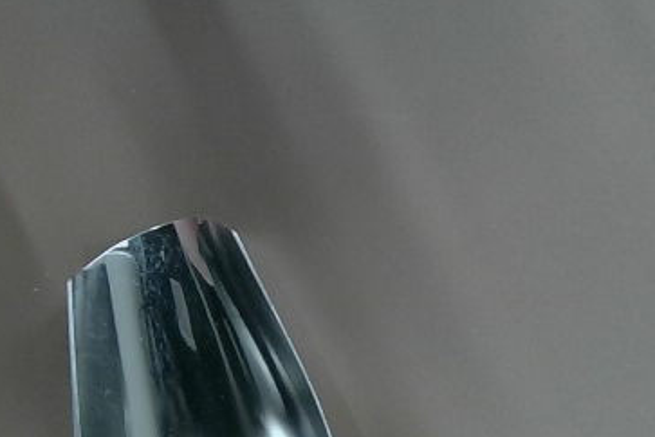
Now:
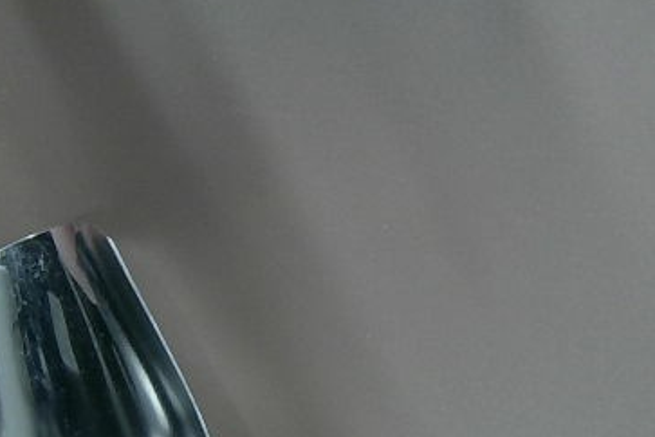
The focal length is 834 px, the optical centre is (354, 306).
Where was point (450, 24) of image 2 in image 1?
[562, 28]
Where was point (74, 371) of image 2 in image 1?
[194, 356]
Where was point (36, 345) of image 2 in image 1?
[160, 331]
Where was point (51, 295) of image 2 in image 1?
[174, 283]
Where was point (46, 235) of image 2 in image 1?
[169, 227]
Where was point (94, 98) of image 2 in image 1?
[217, 98]
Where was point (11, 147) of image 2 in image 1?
[137, 144]
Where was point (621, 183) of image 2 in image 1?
out of view
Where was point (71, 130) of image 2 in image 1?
[193, 129]
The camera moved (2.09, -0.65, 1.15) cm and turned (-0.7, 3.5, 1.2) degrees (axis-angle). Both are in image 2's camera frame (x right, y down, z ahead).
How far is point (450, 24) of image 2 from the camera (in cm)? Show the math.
Same point in image 1: (562, 28)
Lens distortion: small
With the camera's turn undone = (562, 28) rotated by (0.7, -3.5, -1.2) degrees = (503, 17)
Parallax in x = 503 - 450 = 53 px
Pixels from centre = 503 - 354 = 149 px
Depth = (focal length * move right - pixels from centre * move ahead) / parallax = (834 * 2.09 - 149 * 1.15) / 53 = (1743.06 - 171.35) / 53 = 1571.71 / 53 = 29.7 cm
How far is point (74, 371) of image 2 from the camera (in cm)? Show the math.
Same point in image 1: (194, 356)
Lens distortion: small
With the camera's turn undone = (194, 356) rotated by (0.7, -3.5, -1.2) degrees = (142, 350)
Parallax in x = 142 - 74 = 68 px
Pixels from centre = 142 - 354 = -212 px
Depth = (focal length * move right - pixels from centre * move ahead) / parallax = (834 * 2.09 - (-212) * 1.15) / 68 = (1743.06 - (-243.8)) / 68 = 1986.86 / 68 = 29.2 cm
